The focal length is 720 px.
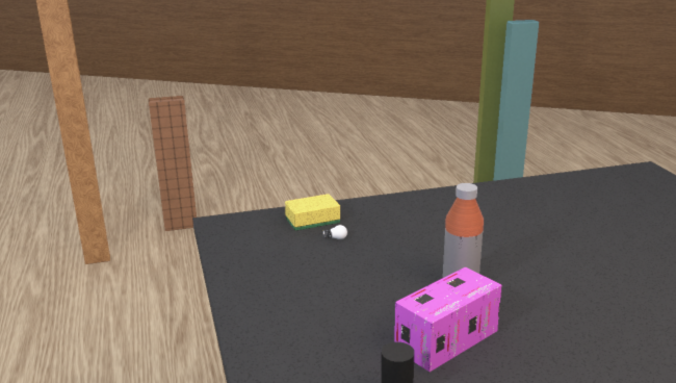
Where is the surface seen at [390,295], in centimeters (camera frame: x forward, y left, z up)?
(107.1, -7.8, -15.4)

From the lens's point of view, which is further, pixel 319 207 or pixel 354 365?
pixel 319 207

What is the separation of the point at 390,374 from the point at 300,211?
1.585 feet

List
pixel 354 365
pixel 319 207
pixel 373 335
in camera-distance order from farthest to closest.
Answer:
1. pixel 319 207
2. pixel 373 335
3. pixel 354 365

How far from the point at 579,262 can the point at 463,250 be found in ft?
0.790

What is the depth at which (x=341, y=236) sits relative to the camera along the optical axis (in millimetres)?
1226

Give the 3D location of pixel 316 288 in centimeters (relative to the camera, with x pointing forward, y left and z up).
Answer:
(109.1, 3.2, -14.7)

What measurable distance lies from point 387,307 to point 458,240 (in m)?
0.140

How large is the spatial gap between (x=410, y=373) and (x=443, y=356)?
0.094m

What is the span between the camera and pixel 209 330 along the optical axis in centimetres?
214.7

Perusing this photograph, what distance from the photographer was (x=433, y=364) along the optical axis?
2.955 feet

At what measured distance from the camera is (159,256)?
2.570 metres

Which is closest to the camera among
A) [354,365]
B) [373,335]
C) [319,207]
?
[354,365]

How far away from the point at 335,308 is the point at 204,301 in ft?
4.377

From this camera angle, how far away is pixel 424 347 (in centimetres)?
89.5

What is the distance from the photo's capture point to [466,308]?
91.1 centimetres

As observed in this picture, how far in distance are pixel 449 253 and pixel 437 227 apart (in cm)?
22.7

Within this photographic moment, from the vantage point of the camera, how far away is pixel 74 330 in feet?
7.095

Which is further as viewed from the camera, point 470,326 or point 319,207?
point 319,207

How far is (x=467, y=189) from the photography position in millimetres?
1016

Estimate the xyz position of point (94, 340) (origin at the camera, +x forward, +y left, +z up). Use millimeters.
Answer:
(2112, 699, -429)

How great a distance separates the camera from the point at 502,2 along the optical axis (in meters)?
2.696
